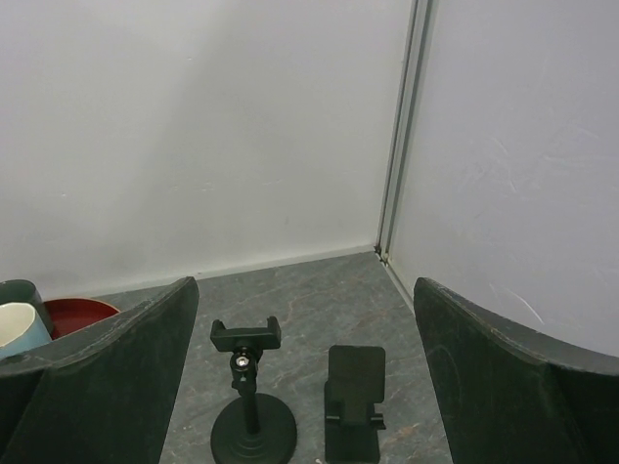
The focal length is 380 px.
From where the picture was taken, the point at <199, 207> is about 70 centimeters away.
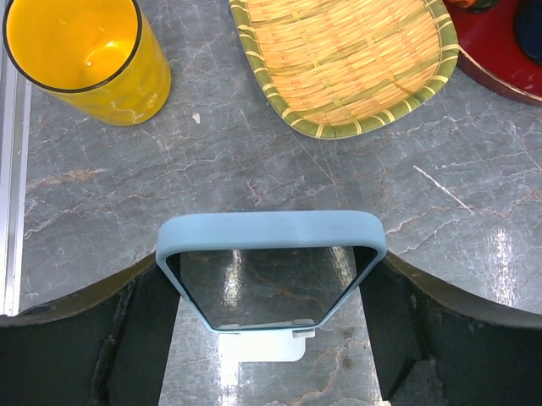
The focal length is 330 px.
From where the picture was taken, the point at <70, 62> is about 27 centimeters away.
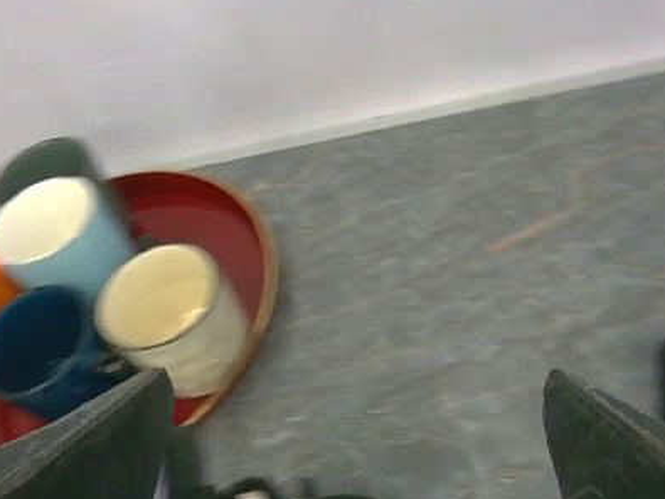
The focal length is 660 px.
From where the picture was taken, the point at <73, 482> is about 10 centimeters away.
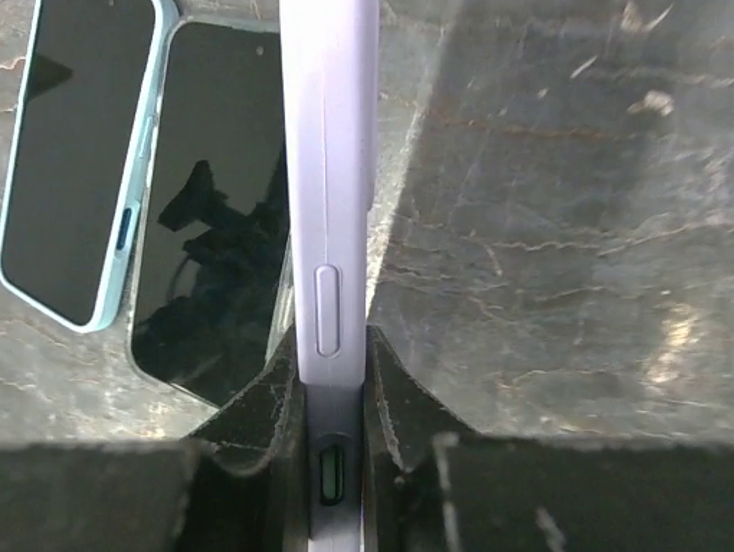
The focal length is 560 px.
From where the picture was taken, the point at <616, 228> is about 17 centimeters away.
